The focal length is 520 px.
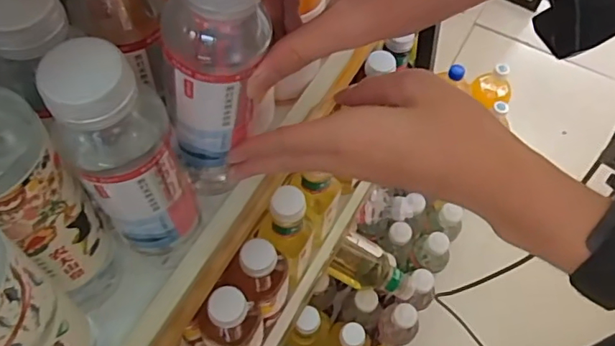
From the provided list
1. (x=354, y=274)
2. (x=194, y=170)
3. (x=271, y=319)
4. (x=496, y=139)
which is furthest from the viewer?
(x=354, y=274)

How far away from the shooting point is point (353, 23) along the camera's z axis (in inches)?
10.03

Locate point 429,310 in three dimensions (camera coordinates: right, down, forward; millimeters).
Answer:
(227, 256, 973)

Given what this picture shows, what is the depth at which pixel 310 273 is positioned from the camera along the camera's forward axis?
725 mm

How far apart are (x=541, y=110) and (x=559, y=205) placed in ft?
3.956

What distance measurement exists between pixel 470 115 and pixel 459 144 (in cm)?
1.7

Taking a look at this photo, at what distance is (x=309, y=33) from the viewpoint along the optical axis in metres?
0.268

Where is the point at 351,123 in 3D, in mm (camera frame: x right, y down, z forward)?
(25, -27, 291)

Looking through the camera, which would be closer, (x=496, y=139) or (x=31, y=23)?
(x=31, y=23)

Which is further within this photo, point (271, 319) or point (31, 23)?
point (271, 319)

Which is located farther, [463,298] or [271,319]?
[463,298]

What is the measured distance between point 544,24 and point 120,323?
336 mm

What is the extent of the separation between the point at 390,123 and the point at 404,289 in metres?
0.654

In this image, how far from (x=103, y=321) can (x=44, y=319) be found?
0.120 meters

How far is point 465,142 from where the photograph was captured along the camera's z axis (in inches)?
10.98

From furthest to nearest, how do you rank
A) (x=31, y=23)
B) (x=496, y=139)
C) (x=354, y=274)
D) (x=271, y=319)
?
(x=354, y=274)
(x=271, y=319)
(x=496, y=139)
(x=31, y=23)

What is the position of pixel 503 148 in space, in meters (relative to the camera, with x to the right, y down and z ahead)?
(0.104, -0.013, 0.277)

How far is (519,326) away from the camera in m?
0.924

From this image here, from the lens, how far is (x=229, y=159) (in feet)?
1.136

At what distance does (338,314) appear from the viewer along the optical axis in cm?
101.0

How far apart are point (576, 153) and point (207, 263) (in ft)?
4.057

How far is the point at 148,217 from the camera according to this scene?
31.2 centimetres

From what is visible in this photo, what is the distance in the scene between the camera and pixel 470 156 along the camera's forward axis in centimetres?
27.9
